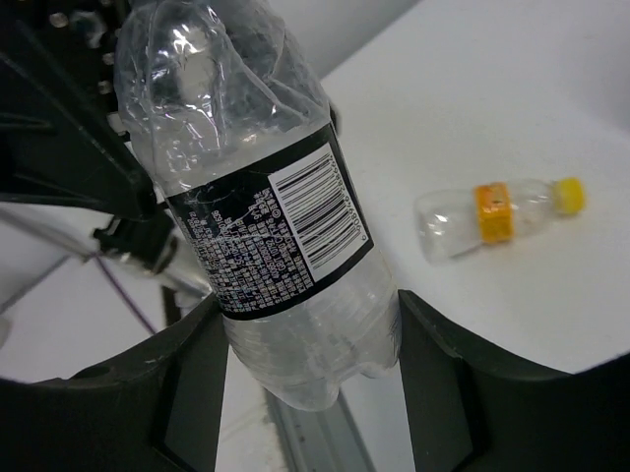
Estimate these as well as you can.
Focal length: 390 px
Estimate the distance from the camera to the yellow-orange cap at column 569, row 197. 33.8cm
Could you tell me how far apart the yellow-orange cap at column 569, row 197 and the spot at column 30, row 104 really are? 38.0cm
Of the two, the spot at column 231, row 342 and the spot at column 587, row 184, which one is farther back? the spot at column 587, row 184
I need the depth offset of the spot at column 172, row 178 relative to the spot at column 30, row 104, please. -2.1cm
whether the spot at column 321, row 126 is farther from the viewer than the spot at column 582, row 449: yes
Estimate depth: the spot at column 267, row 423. 40.2cm
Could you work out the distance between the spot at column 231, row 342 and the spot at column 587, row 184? 37.8cm
